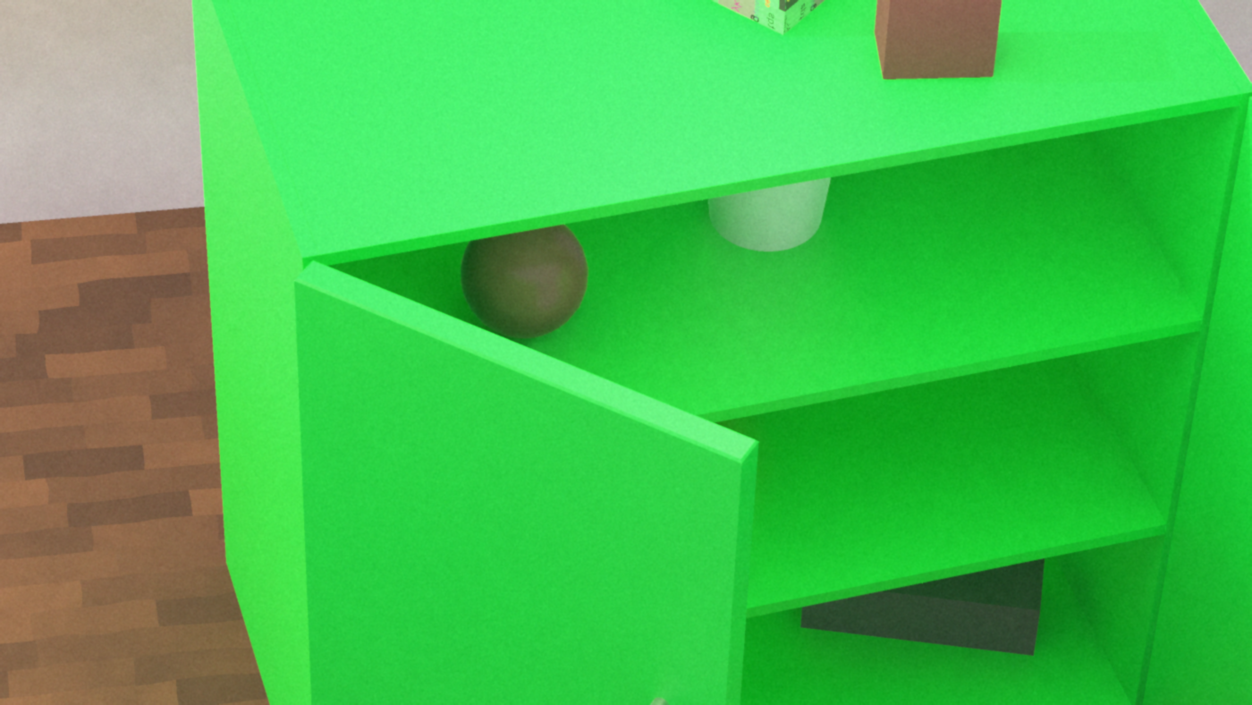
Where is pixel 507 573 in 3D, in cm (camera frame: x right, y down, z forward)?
(-4.9, 9.2, 162.5)

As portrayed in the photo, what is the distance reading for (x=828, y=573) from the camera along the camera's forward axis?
1832mm

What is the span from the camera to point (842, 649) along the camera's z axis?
1.977 meters

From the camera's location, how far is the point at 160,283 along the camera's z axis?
7.125 ft

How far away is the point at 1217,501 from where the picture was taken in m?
1.795

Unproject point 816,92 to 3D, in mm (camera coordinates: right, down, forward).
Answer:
(82, -111, 1673)

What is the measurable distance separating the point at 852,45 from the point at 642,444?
9.98 inches

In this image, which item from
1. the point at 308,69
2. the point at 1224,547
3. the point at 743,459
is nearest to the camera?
the point at 743,459

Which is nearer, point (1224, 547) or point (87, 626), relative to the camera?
point (1224, 547)

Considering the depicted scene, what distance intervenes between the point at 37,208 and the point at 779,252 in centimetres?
68.0

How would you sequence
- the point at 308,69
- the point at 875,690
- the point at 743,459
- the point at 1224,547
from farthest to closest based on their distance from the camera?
the point at 875,690 → the point at 1224,547 → the point at 308,69 → the point at 743,459

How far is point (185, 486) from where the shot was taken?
2.057 metres

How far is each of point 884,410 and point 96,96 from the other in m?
0.595

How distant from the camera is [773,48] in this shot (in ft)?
5.559

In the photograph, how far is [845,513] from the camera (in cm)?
186.2

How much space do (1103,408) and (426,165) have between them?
0.439 meters

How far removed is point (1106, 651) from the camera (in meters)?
1.977

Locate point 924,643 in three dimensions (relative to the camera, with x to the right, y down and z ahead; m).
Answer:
(0.151, 0.147, 1.981)

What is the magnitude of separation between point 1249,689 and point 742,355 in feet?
0.922

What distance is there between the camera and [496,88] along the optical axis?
1.670 metres

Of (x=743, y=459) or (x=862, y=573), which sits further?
(x=862, y=573)

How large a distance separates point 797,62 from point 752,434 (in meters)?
0.268
